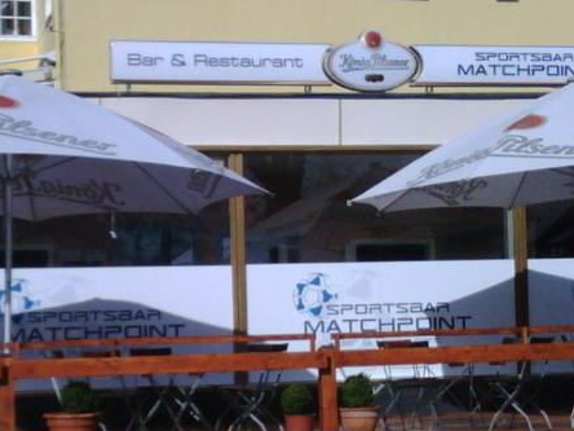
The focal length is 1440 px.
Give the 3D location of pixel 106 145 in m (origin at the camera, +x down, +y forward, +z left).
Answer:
(-0.50, 10.29, 1.29)

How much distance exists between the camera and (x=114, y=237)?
14.4 m

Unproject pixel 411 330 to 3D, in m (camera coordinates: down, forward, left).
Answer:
(1.19, 14.96, -1.29)

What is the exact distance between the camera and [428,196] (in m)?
12.9

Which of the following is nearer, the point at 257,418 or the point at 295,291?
the point at 257,418

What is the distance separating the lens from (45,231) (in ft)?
47.2

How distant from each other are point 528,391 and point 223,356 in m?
3.09

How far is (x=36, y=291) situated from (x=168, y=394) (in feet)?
10.8

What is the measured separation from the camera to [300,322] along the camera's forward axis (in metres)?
14.8

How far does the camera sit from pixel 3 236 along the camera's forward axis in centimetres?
1429

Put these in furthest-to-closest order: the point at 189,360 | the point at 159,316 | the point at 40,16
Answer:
the point at 40,16 > the point at 159,316 > the point at 189,360

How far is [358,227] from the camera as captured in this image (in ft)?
49.7

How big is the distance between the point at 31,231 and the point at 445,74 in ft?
15.8

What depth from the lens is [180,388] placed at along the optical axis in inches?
453

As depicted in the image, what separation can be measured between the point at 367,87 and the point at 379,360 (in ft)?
15.9

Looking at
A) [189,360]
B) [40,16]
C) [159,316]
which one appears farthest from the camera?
[40,16]

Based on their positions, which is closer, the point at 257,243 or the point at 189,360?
the point at 189,360

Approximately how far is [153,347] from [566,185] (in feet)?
13.6

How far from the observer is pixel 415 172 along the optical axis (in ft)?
40.7

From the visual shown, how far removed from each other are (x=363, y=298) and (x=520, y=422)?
3.20m

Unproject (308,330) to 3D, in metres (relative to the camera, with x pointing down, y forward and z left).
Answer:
(1.18, 14.75, -0.22)

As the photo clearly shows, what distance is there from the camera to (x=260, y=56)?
50.2 ft
